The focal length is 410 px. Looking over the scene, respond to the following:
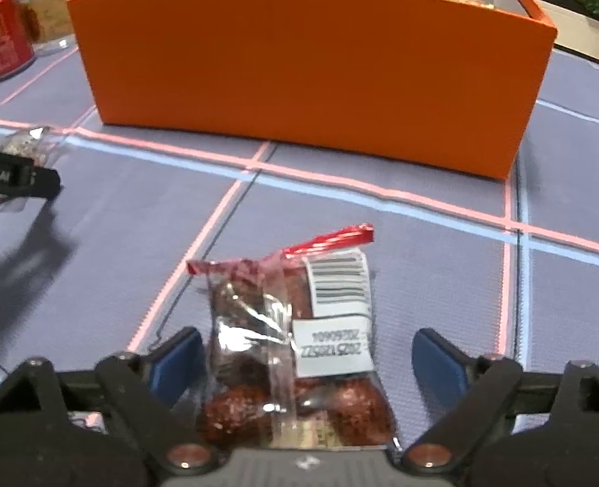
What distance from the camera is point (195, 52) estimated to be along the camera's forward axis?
0.686 ft

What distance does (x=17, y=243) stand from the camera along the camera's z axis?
0.669 ft

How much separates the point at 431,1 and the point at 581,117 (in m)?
0.228

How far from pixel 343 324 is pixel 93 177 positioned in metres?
0.190

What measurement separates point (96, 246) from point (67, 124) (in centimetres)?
15.1

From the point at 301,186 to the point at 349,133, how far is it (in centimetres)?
4.2

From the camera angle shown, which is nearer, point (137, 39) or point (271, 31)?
point (271, 31)

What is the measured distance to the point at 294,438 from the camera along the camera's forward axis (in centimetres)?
12.0

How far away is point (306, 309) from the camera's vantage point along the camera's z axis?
0.474 ft

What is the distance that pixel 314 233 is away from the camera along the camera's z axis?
0.205m

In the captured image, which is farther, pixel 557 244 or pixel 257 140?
pixel 257 140

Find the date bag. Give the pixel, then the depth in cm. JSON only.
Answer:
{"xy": [299, 354], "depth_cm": 13.4}

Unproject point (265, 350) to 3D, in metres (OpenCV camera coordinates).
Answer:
(-0.012, 0.036, 0.135)

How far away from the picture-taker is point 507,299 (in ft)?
0.576

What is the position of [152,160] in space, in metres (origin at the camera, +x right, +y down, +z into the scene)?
(-0.094, -0.052, 0.247)

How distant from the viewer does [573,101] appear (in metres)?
0.303

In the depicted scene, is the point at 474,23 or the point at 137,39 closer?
the point at 474,23

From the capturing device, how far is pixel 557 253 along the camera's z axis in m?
0.191
